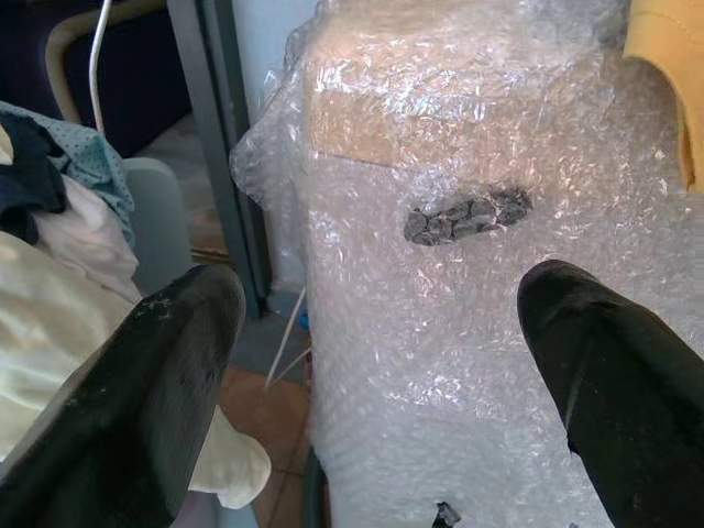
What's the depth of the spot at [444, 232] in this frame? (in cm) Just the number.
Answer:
20.5
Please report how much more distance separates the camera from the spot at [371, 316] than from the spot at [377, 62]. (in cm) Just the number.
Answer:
5.8
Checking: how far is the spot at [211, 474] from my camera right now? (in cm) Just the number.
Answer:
34.3
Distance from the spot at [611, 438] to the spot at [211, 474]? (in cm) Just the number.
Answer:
34.3
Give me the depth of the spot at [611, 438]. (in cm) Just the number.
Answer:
7.0
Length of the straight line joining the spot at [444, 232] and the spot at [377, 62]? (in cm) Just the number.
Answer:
8.0
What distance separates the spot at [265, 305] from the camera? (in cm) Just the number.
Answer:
104.1
